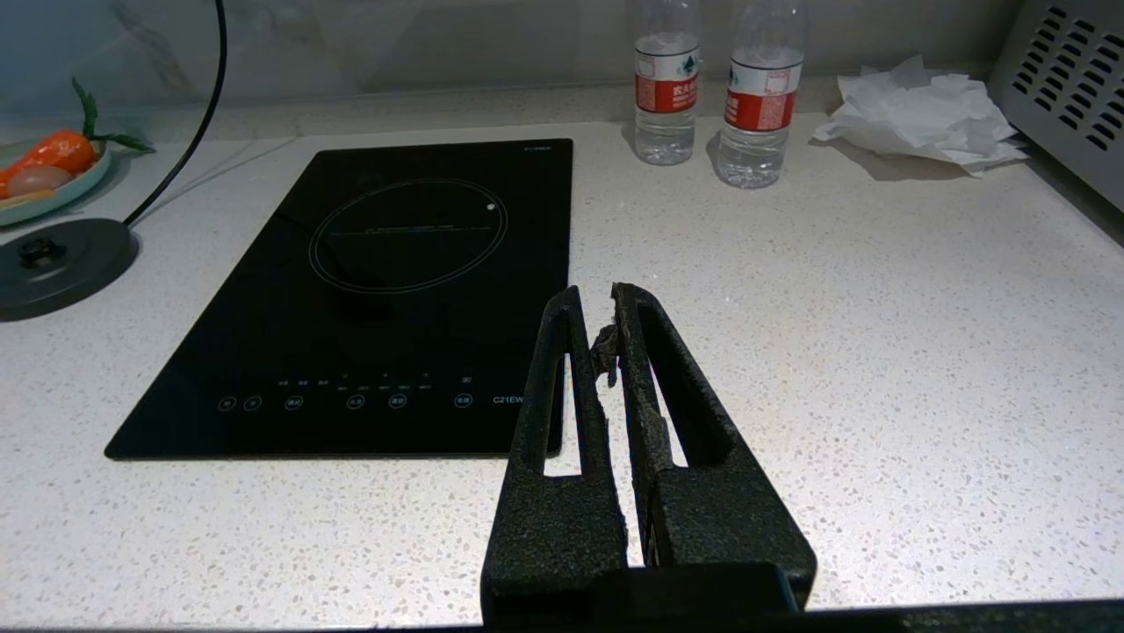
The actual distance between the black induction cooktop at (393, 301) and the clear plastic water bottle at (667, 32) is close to 35.2 centimeters.
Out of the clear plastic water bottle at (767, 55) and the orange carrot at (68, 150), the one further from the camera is the orange carrot.
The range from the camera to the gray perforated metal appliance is 52.9 centimeters.
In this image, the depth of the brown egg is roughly 61.4 centimeters.
